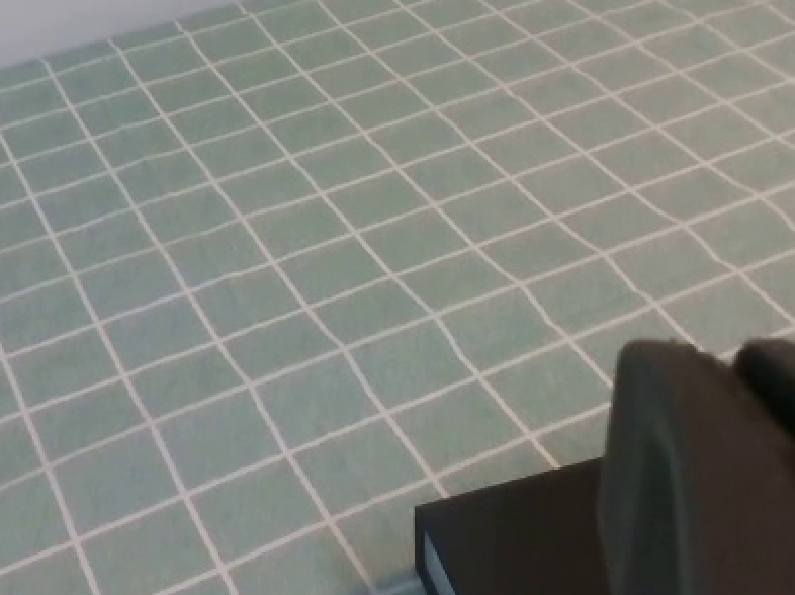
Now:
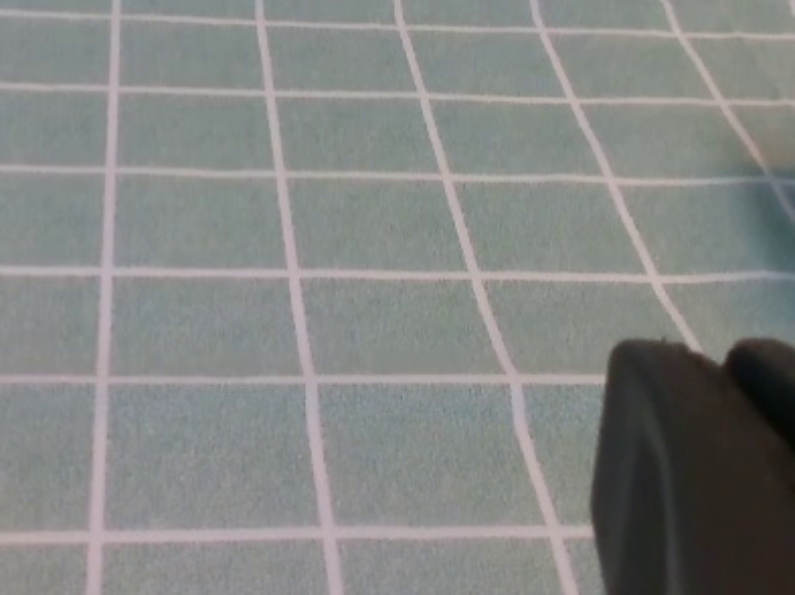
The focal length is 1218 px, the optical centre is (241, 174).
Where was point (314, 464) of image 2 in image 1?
out of view
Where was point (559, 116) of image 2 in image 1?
[213, 592]
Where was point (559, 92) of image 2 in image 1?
[209, 563]
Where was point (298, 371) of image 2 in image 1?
out of view
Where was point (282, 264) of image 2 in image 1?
out of view
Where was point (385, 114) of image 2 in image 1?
out of view
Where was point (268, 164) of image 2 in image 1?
out of view
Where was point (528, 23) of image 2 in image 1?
[173, 491]
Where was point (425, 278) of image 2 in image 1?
out of view
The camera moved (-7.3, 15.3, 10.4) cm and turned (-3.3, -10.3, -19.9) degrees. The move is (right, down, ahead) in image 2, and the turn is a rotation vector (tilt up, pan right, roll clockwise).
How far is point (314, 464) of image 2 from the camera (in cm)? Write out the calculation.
In image 1: out of view, so can't triangulate
Depth ≈ 26.9 cm
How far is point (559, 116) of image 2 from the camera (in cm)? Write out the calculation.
In image 1: (213, 592)
Lens distortion: small
With the camera's turn undone = (213, 592) rotated by (3.3, 10.3, 19.9) degrees = (300, 520)
Disparity in y = 520 - 116 = 404 px
Pixels from centre = 520 - 174 = 346 px
Depth = (focal length × move down - pixels from centre × move ahead) / disparity = (1218 × 15.3 - 346 × 10.4) / 404 = (18635.4 - 3598.4) / 404 = 15037 / 404 = 37.2 cm
